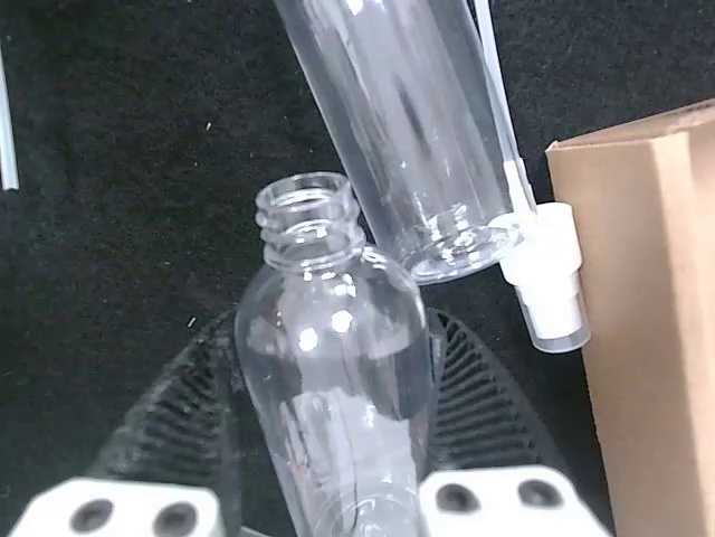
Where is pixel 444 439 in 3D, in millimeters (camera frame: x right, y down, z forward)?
(17, 32, 92)

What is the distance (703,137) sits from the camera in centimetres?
15.2

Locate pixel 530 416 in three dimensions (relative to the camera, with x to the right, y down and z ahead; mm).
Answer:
(34, 29, 96)

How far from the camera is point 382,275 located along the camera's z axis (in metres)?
0.117

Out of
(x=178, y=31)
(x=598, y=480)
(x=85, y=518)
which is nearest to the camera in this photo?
(x=85, y=518)

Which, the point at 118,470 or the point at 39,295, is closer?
the point at 118,470

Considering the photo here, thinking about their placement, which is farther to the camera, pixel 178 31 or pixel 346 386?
pixel 178 31

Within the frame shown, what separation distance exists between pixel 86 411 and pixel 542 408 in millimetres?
145

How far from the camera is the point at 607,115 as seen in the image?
15.0cm

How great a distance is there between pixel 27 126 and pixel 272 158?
2.67 inches

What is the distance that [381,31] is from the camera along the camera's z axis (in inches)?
4.52

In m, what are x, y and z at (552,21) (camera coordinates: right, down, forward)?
(0.057, -0.068, 0.144)

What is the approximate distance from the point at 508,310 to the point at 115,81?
13.3 centimetres

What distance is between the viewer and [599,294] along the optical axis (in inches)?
5.47

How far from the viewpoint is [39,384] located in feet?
0.512

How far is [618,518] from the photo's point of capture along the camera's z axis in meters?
0.173

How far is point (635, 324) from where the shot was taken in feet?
0.412

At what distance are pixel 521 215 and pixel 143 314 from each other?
0.113 metres

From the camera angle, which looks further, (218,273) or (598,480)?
(598,480)

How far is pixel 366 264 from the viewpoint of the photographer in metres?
0.117

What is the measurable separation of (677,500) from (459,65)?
0.401 ft

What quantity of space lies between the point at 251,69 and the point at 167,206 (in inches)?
1.81

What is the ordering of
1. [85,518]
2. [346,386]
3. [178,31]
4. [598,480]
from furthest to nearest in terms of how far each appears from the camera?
[598,480]
[178,31]
[346,386]
[85,518]
